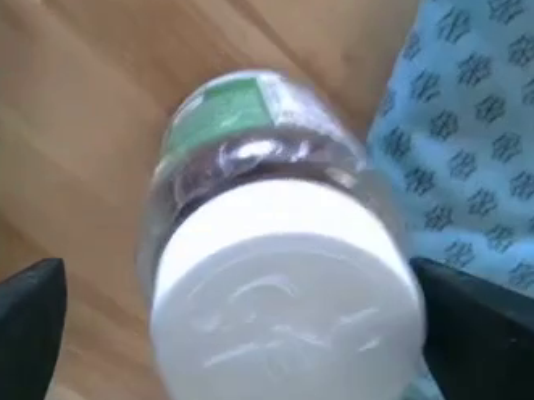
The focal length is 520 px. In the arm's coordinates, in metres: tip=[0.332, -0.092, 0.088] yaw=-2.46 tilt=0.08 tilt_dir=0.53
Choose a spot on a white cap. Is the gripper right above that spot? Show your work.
White cap: at (287, 323)
Where the gripper would land: (245, 277)
Gap right in the image: about 0.008 m
Gap up in the image: about 0.002 m
Image right, in the arm's axes = (cos(yaw), sin(yaw)) = (cos(-2.46), sin(-2.46)) = (-0.777, -0.630)
Image up, in the arm's axes = (-sin(yaw), cos(yaw)) = (0.630, -0.777)
Move = gap right * image right + gap up * image up = 0.008 * (-0.777, -0.630) + 0.002 * (0.630, -0.777) = (-0.005, -0.007) m
Goal = tip + move = (0.332, -0.092) + (-0.005, -0.007) = (0.327, -0.099) m
Distance to move = sqrt((-0.005)^2 + (-0.007)^2) = 0.009 m
Lined up (within 0.02 m)? 0.009 < 0.02, so yes
